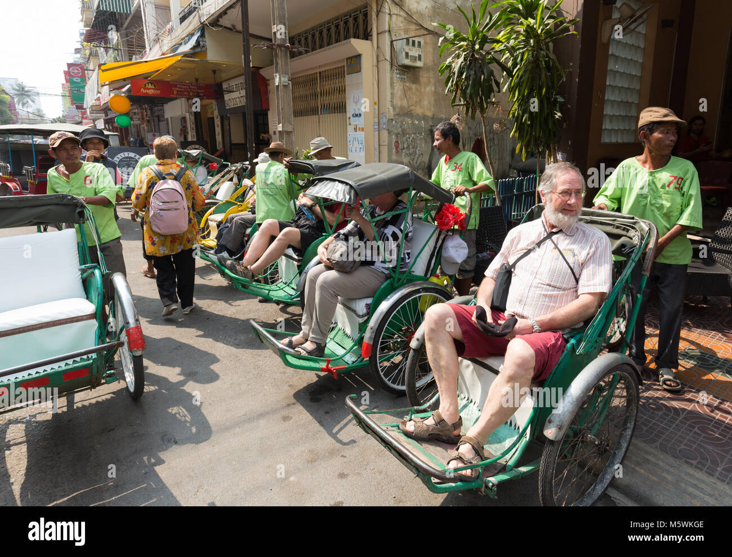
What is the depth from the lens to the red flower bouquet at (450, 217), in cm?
376.6
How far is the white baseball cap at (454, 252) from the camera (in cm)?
398.6
